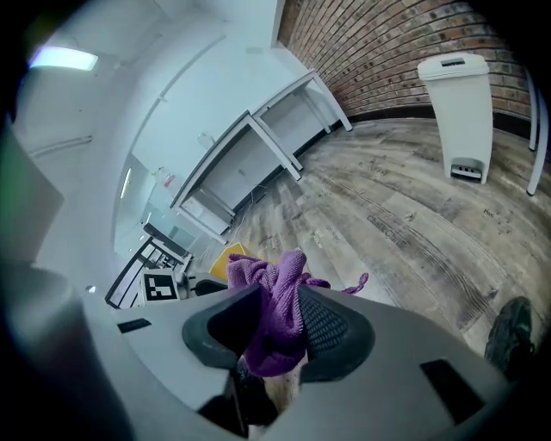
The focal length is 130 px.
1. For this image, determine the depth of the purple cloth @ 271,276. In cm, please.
The purple cloth @ 271,276 sits about 11.3 cm away.
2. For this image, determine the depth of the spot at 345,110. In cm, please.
119.7 cm from the camera.
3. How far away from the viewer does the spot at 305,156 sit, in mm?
Roughly 1580 mm from the viewpoint.
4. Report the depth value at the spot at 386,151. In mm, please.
Maybe 599 mm.
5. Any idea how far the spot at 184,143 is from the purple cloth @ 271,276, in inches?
Estimated: 83.7 in.
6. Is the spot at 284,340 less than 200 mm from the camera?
yes
